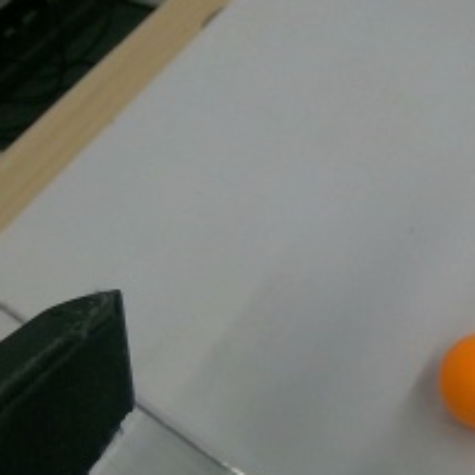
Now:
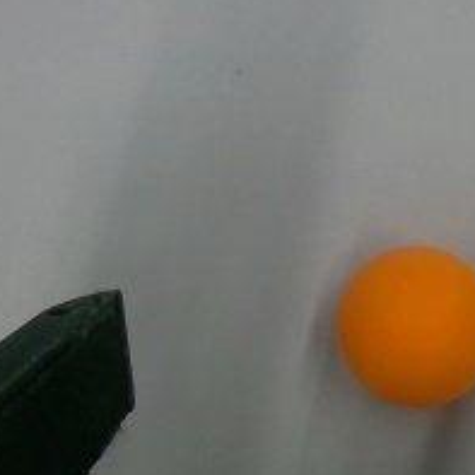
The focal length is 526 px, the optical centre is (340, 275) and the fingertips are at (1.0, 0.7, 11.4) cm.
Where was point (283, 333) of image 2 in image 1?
[396, 378]
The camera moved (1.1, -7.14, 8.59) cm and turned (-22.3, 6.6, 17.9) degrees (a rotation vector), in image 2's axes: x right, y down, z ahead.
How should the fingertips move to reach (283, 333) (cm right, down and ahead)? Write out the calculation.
Match in image 1: (396, 378)
Lens distortion: small
With the camera's turn undone = (396, 378) rotated by (22.3, -6.6, -17.9) degrees = (332, 161)
Disparity in y = 161 - 333 = -172 px
Pixels from centre = 161 - 275 = -114 px
Depth = (focal length * move down - pixels from centre * move ahead) / disparity = (526 * (-7.14) - (-114) * 8.59) / (-172) = (-3755.64 - (-979.26)) / (-172) = -2776.38 / (-172) = 16.1 cm
Right of the camera = (x - centre x) * depth / focal length = (283 - 340) * 16.1 / 526 = -1.7 cm
Down from the camera = (y - centre y) * depth / focal length = (333 - 275) * 16.1 / 526 = 1.8 cm
From the fingertips = (right, down, depth) - fingertips = (-1.7, 1.8, 16.1) - (1.0, 0.7, 11.4) = (-2.7, 1.1, 4.7) cm
Would the fingertips close on that exact spot? no
